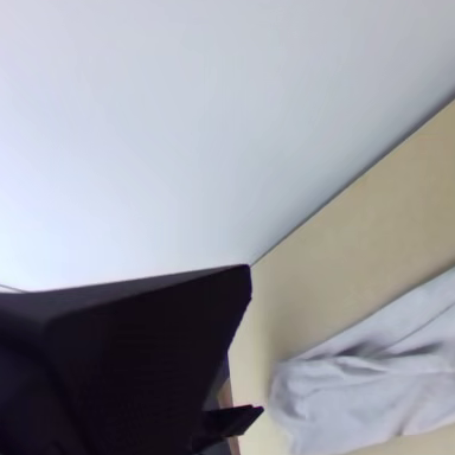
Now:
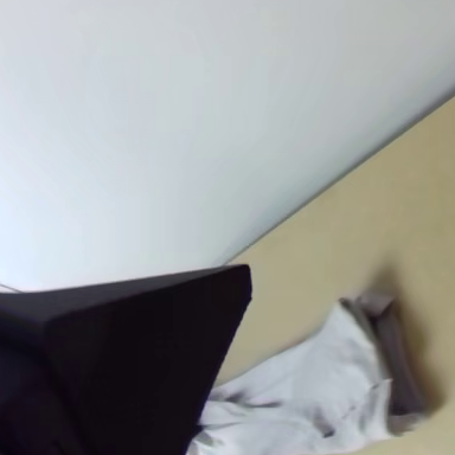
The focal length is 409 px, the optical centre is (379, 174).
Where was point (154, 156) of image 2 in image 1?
[177, 160]
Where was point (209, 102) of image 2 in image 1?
[226, 101]
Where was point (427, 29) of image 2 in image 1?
[447, 5]
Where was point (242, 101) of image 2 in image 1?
[260, 96]
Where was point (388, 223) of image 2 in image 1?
[422, 211]
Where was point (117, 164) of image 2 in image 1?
[140, 170]
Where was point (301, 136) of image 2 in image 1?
[326, 126]
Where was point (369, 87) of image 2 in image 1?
[392, 70]
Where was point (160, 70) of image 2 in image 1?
[171, 74]
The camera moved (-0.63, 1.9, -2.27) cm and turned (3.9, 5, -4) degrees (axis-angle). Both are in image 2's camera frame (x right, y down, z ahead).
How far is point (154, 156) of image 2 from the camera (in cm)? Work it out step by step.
Match in image 1: (177, 160)
Lens distortion: too large to triangulate
Depth: about 53.0 cm
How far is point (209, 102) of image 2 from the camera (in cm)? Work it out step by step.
Match in image 1: (226, 101)
Lens distortion: too large to triangulate
Depth: about 47.9 cm
